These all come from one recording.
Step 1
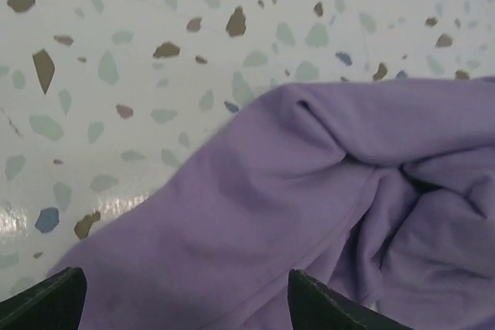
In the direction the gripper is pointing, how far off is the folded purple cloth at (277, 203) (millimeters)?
Roughly 74 mm ahead of the tips.
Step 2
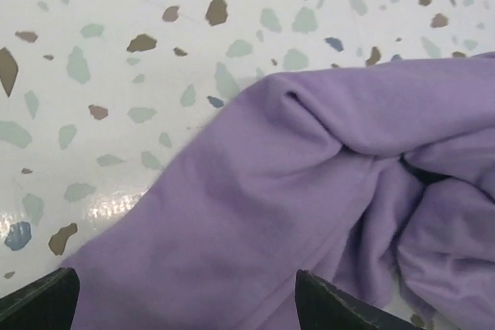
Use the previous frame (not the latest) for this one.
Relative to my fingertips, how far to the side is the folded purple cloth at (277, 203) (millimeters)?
It comes to 51 mm to the right.
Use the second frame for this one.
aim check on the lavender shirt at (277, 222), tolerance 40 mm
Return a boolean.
False
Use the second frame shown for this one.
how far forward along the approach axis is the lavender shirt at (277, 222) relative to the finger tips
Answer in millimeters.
51 mm.
